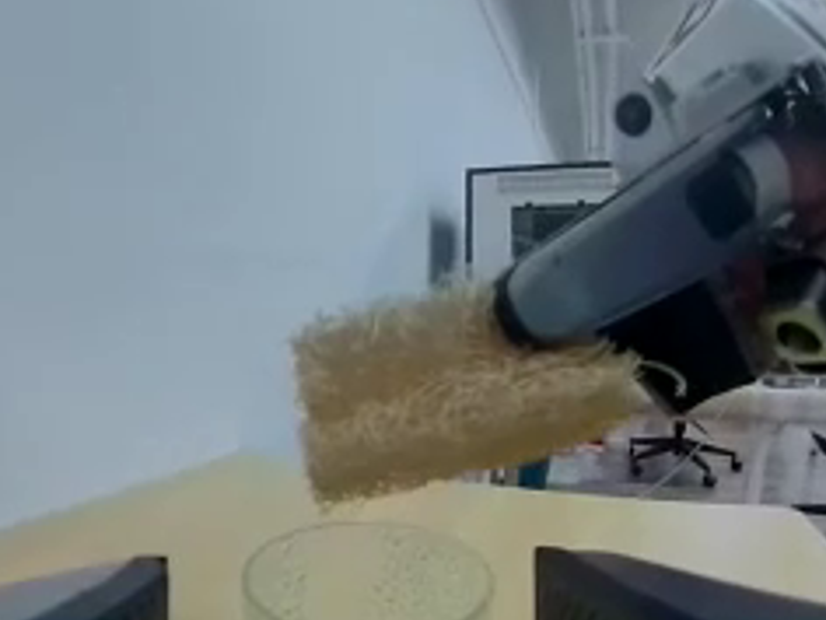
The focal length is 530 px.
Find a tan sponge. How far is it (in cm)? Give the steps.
Location: (421, 394)
Edges: (297, 419), (608, 348)
Span in pixels = sqrt((608 - 297)**2 + (419 - 348)**2) = 319 px
True span ~ 8.5 cm
Distance = focal length * true span / span in pixels = 530 * 8.5 / 319 = 14.1 cm
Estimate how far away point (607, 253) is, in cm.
13.3
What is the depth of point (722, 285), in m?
0.172
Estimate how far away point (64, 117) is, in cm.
42.5
